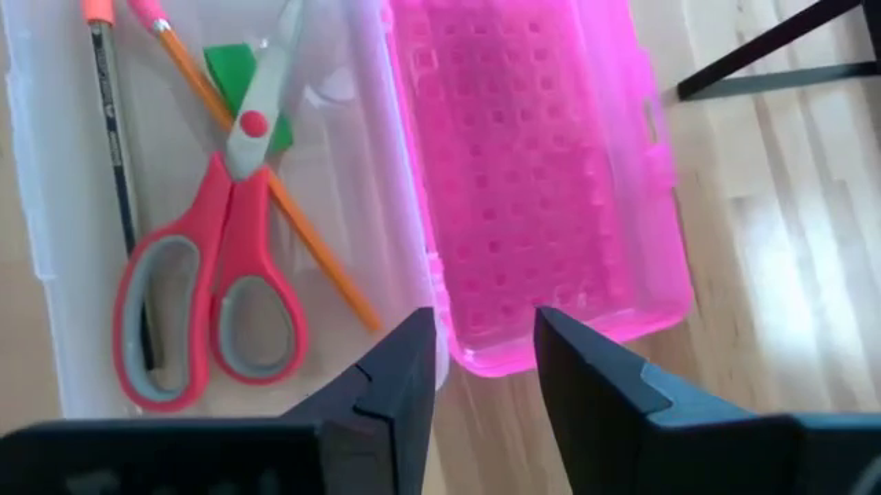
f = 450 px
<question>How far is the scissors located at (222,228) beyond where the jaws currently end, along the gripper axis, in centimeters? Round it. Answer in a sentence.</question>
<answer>Depth-wise, along the approach, the scissors located at (222,228) lies in front of the fingers by 7 cm.</answer>
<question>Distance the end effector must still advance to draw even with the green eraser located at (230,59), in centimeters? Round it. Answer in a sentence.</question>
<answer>Looking down the gripper's axis, the fingertips are behind the green eraser located at (230,59) by 12 cm.</answer>
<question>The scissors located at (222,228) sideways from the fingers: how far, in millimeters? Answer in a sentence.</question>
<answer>Laterally, the scissors located at (222,228) lies away from the gripper tips by 100 mm to the left.</answer>
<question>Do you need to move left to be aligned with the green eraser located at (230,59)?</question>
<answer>yes</answer>
